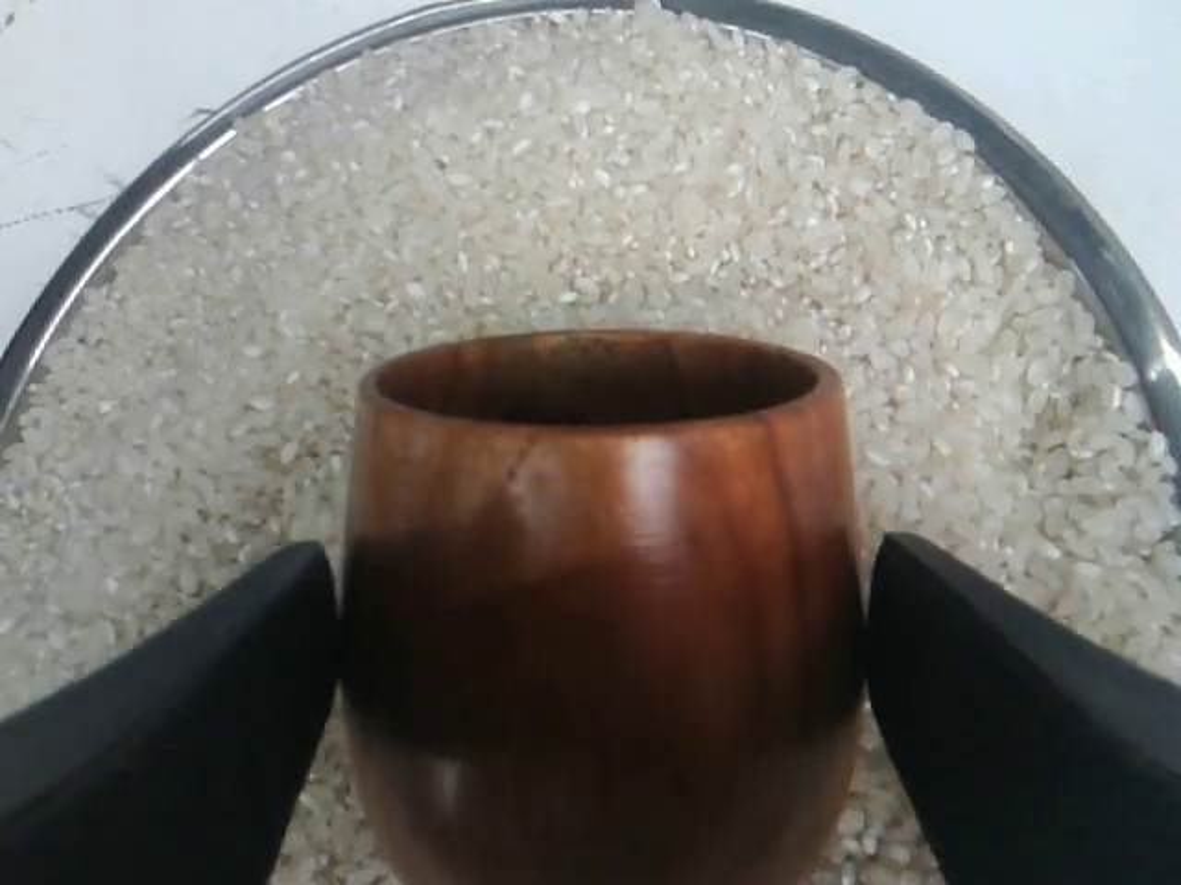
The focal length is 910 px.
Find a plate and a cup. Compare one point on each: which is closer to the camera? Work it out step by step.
Plate: pixel (111, 222), depth ≈ 20.2 cm
Cup: pixel (600, 555), depth ≈ 9.1 cm
Comparison: 9.1 < 20.2
Closer: cup
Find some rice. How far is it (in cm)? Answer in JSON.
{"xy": [609, 185], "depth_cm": 17.3}
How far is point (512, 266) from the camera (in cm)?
17.4
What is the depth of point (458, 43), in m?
0.19
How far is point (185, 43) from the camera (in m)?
0.26
